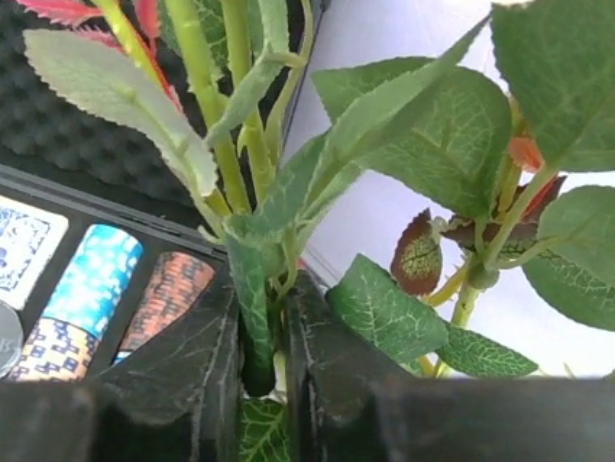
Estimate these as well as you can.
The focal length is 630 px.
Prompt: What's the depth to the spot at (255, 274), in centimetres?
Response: Depth: 10.9 cm.

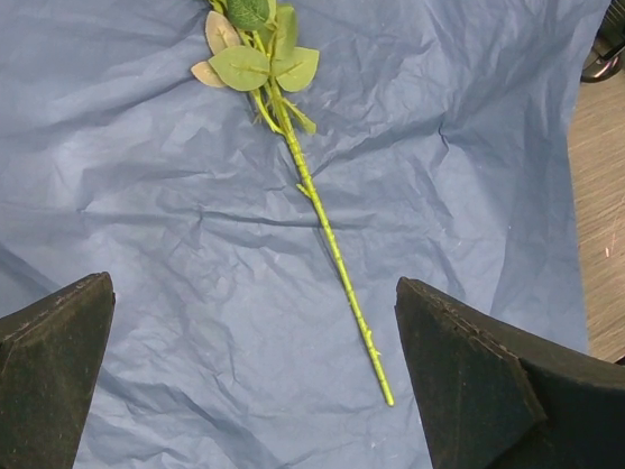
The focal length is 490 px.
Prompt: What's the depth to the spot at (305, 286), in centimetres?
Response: Depth: 36.9 cm.

